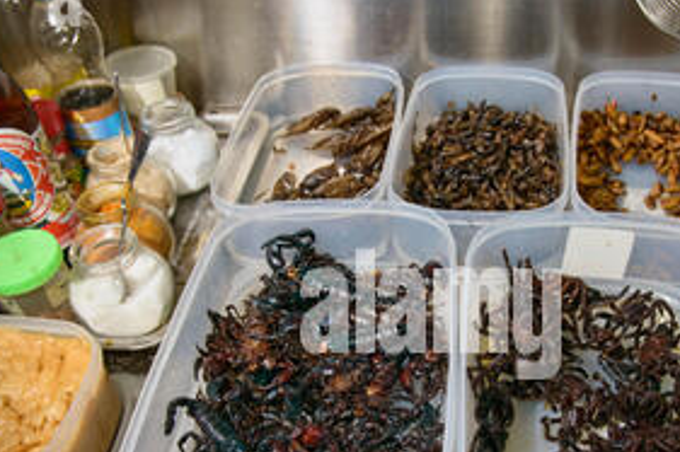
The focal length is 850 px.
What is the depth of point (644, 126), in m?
0.776
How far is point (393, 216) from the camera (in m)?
0.675
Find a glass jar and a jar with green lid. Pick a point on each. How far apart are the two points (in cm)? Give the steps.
Glass jar: at (119, 284), depth ≈ 60.6 cm
Jar with green lid: at (27, 274), depth ≈ 55.8 cm
Offset in the image plane ≈ 4.3 cm
Depth offset = 60.6 - 55.8 = 4.8 cm
Distance = √(offset in the image plane² + depth offset²) = √(4.3² + 4.8²) = 6.4 cm
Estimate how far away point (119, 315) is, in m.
0.613
